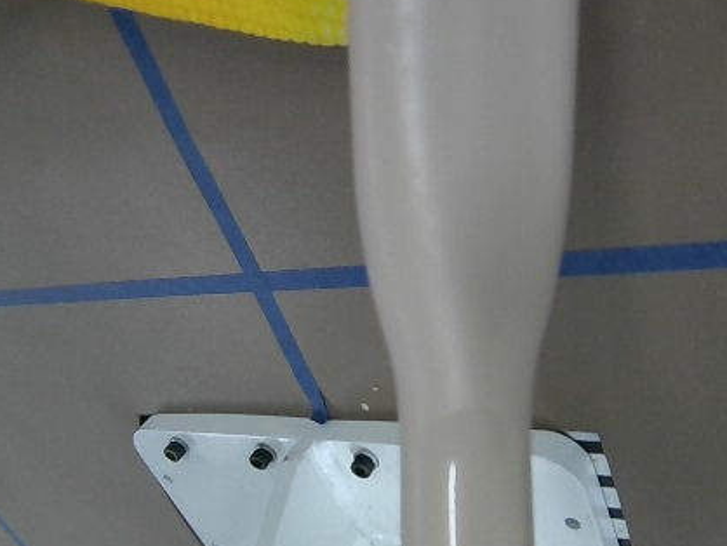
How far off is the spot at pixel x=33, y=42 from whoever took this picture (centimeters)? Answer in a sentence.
The z-distance from the camera to the spot at pixel x=33, y=42 is 32.3 cm.
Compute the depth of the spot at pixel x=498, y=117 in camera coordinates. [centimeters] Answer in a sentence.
Looking through the camera, the spot at pixel x=498, y=117 is about 12.0 cm away.
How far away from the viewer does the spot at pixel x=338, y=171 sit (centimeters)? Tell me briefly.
The spot at pixel x=338, y=171 sits 29.0 cm from the camera.
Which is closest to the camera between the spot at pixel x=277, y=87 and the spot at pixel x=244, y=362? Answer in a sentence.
Measured from the camera, the closer of the spot at pixel x=277, y=87 and the spot at pixel x=244, y=362 is the spot at pixel x=277, y=87.
